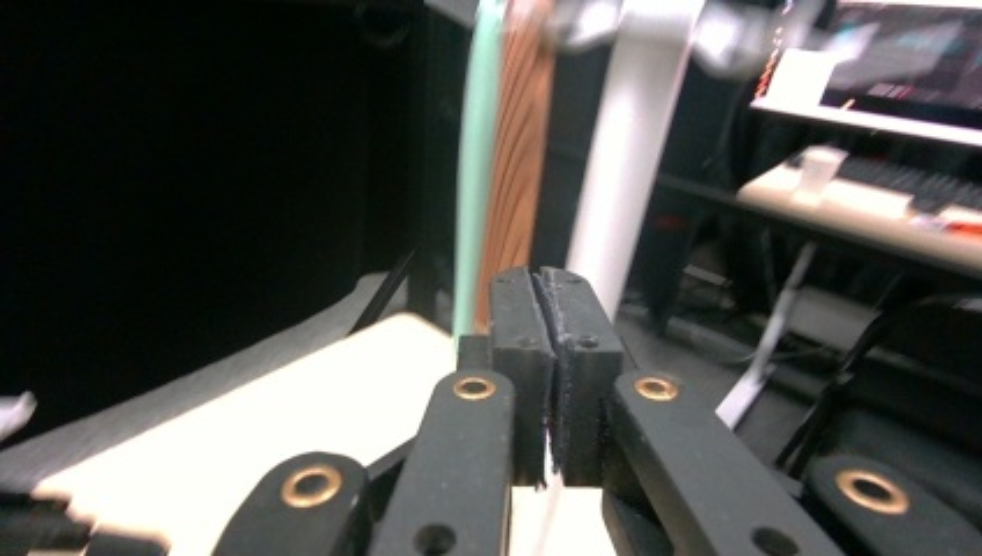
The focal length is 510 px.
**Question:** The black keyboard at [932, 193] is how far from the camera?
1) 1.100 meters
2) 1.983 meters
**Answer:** 1

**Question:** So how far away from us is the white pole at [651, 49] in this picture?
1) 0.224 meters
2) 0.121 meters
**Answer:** 2

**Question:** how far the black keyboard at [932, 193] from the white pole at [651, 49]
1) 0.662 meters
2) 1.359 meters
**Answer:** 2

